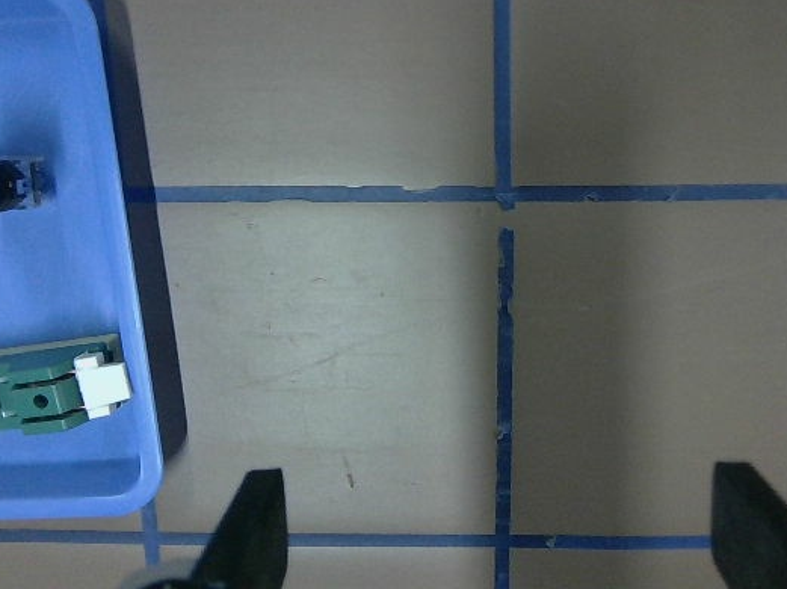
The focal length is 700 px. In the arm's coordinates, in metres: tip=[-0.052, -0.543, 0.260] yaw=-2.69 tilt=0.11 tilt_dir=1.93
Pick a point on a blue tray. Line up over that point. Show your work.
Blue tray: pixel (40, 275)
Where the gripper would land: (463, 229)
Gap right in the image ≈ -0.263 m
Gap up in the image ≈ -0.026 m
Image right, in the arm's axes = (cos(yaw), sin(yaw)) = (cos(-2.69), sin(-2.69)) = (-0.900, -0.436)
Image up, in the arm's axes = (-sin(yaw), cos(yaw)) = (0.436, -0.900)
Move = gap right × image right + gap up × image up = -0.263 × (-0.900, -0.436) + (-0.026) × (0.436, -0.900) = (0.225, 0.138) m
New position = tip + move = (-0.052, -0.543) + (0.225, 0.138) = (0.173, -0.405) m
Distance to move = √(0.225² + 0.138²) = 0.264 m
Lined up to begin with (within 0.02 m)? 0.264 ≥ 0.02, so no
